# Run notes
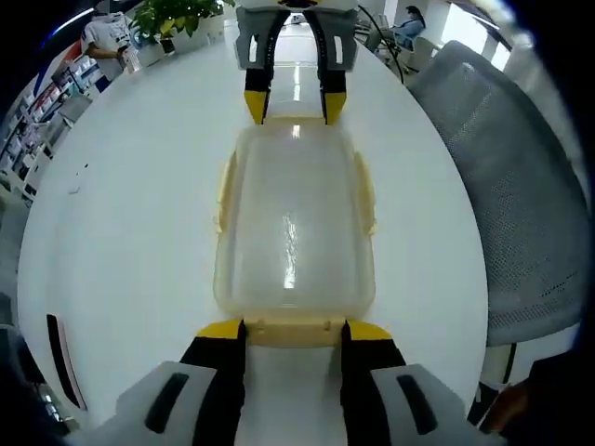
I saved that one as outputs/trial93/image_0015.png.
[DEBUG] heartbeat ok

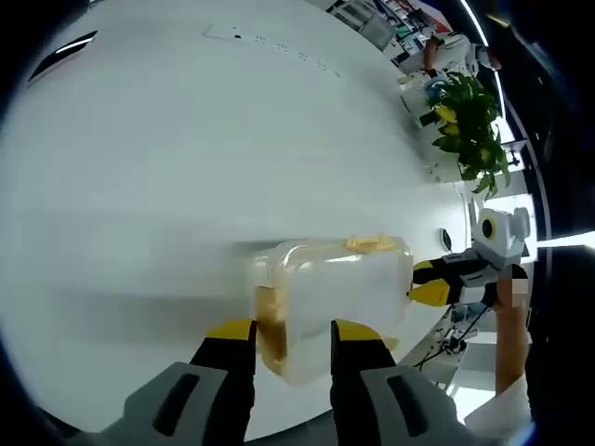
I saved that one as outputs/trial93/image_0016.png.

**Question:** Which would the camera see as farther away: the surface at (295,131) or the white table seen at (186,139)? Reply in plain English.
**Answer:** Comparing the surface at (295,131) with the white table seen at (186,139), the object at greater depth is the surface at (295,131).

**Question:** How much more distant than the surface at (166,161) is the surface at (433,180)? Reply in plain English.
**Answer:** The distance from the camera to the surface at (433,180) minus the distance to the surface at (166,161) comes out to 32.5 centimeters.

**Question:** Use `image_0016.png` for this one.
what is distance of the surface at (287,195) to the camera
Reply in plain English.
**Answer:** Seen from the camera, the surface at (287,195) lies at a depth of 20.5 centimeters.

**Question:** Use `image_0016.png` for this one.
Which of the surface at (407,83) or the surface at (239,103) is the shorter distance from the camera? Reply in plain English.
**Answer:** In the depth comparison of the surface at (407,83) and the surface at (239,103), the closer one is the surface at (239,103).

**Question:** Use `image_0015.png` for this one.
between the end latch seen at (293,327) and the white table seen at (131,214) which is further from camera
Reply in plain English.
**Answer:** Between the end latch seen at (293,327) and the white table seen at (131,214), the object deeper in the scene is the white table.

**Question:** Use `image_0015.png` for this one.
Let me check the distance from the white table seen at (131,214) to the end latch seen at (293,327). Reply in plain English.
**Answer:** The 3D distance between the white table seen at (131,214) and the end latch seen at (293,327) comes to 19.0 centimeters.

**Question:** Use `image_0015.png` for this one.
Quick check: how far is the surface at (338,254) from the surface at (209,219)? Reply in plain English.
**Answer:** In the real scene, the surface at (338,254) and the surface at (209,219) are separated by 10.4 centimeters, point to point.

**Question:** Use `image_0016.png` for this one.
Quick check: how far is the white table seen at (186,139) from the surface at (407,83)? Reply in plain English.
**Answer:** Taking depth into account, the white table seen at (186,139) and the surface at (407,83) are 76.9 centimeters apart.

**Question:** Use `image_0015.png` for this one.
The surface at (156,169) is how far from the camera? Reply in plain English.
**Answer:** Judging by eye, the surface at (156,169) is 17.2 centimeters from the camera.

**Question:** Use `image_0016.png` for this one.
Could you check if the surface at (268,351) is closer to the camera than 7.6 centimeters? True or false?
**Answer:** false

